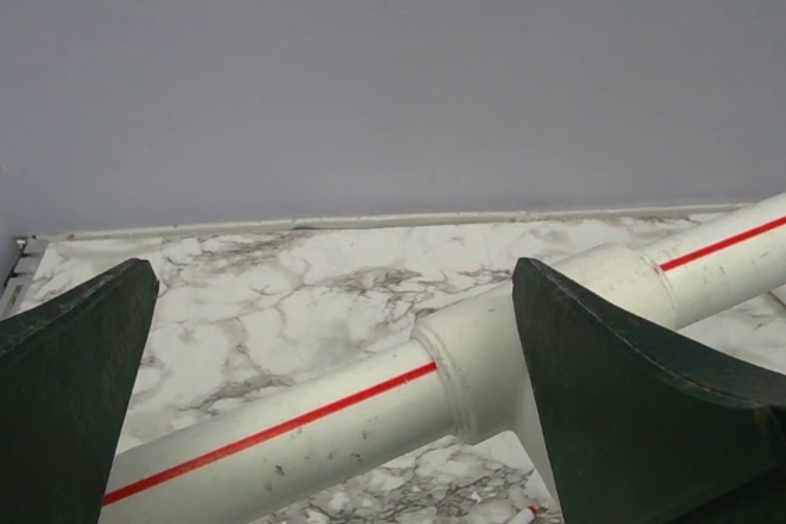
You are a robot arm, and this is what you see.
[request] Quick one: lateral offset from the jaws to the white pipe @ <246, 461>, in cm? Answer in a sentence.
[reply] For the fingers to line up with the white pipe @ <246, 461>, the hand should shift 1.7 centimeters left.
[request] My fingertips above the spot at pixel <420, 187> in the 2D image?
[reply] No.
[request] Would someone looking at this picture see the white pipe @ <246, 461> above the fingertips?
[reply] No.
